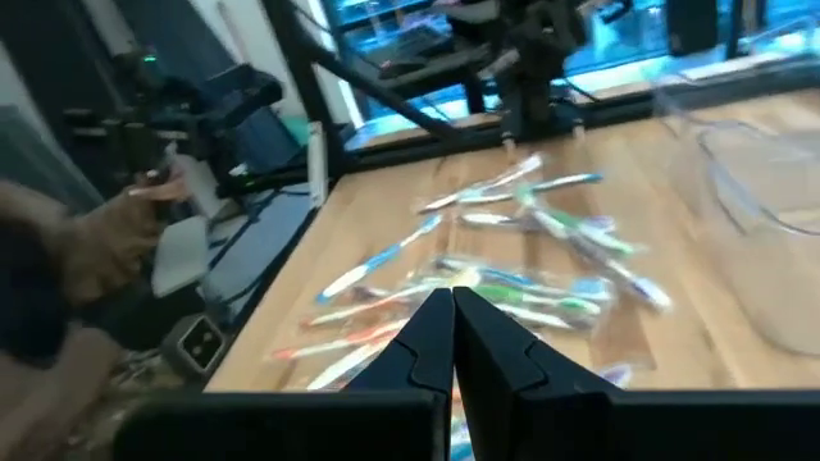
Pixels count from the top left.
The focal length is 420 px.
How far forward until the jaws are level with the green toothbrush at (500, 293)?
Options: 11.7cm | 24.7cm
24.7cm
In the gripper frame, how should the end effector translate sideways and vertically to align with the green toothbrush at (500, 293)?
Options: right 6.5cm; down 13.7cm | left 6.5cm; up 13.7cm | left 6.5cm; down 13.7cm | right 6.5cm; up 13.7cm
right 6.5cm; down 13.7cm
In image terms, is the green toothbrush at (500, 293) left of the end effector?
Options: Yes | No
No
